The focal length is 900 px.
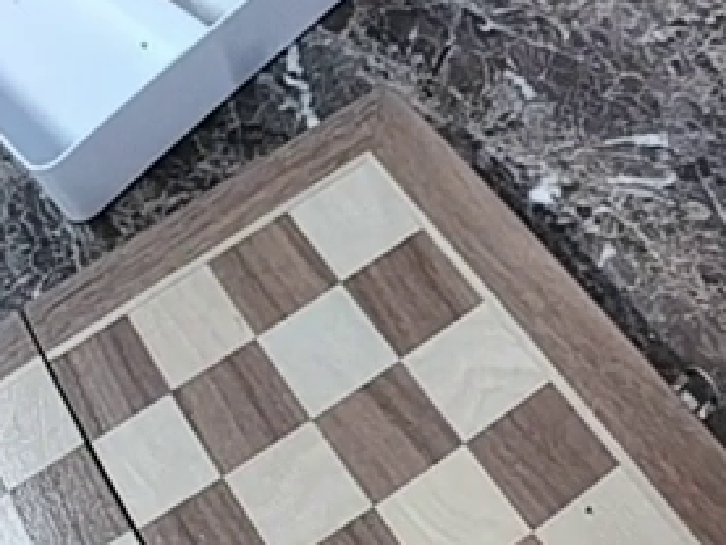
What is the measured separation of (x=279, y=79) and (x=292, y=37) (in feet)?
0.058

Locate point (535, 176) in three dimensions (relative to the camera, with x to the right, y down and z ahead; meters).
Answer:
(0.059, -0.032, 0.304)

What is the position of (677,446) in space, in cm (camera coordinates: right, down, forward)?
(8.5, 4.8, 23.2)

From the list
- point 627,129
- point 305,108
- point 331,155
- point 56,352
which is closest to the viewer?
point 56,352

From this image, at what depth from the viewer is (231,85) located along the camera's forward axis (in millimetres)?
327

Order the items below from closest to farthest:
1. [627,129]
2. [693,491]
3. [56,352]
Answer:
[693,491], [56,352], [627,129]

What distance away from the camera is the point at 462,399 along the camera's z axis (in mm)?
246

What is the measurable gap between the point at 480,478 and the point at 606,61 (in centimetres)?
16.9

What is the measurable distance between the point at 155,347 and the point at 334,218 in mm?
67

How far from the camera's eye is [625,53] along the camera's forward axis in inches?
12.71

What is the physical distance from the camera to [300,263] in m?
0.271

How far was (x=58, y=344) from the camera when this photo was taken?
26.7 centimetres

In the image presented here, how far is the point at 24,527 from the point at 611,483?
0.539ft

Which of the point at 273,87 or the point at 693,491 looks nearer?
the point at 693,491

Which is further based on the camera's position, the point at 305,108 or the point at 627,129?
the point at 305,108

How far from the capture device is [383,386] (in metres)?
0.250

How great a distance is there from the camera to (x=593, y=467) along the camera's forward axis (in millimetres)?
232

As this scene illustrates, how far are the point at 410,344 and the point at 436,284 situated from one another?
2.0 centimetres

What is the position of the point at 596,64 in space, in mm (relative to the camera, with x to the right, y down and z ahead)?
(87, -77, 321)

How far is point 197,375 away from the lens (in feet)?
0.845

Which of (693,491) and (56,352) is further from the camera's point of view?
(56,352)

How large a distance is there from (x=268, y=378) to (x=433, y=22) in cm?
16.3

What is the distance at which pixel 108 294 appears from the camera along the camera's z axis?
10.74 inches
